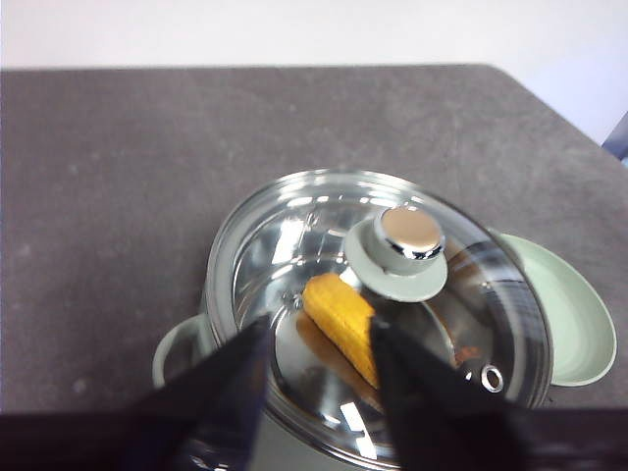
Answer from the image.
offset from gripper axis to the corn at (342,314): 0.017 m to the right; 0.108 m down
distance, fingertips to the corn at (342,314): 0.219 m
